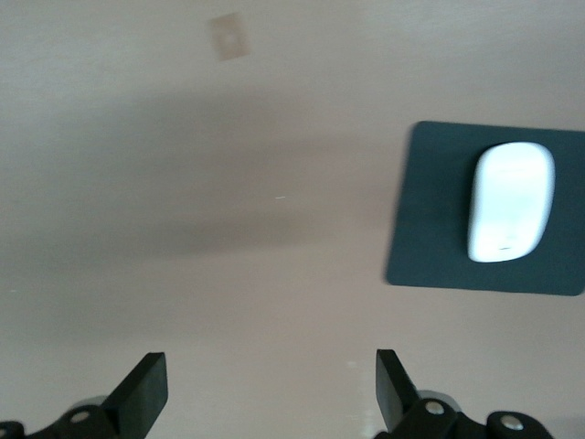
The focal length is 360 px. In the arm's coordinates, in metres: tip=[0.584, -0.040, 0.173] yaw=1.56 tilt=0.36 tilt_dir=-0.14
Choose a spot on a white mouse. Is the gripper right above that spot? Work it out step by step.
White mouse: at (515, 173)
Where the gripper would land: (292, 206)
Offset right in the picture: about 0.184 m
Offset up in the picture: about 0.036 m
Picture right, in the arm's axes = (cos(yaw), sin(yaw)) = (cos(1.56), sin(1.56)) = (0.011, 1.000)
Picture up, in the arm's axes = (-sin(yaw), cos(yaw)) = (-1.000, 0.011)
Move = offset right * picture right + offset up * picture up = 0.184 * (0.011, 1.000) + 0.036 * (-1.000, 0.011) = (-0.034, 0.184) m
Target = tip + move = (0.584, -0.040) + (-0.034, 0.184) = (0.550, 0.144) m
Length of the move = sqrt((-0.034)^2 + 0.184^2) = 0.187 m
Lined up (within 0.02 m)? 0.187 >= 0.02, so no
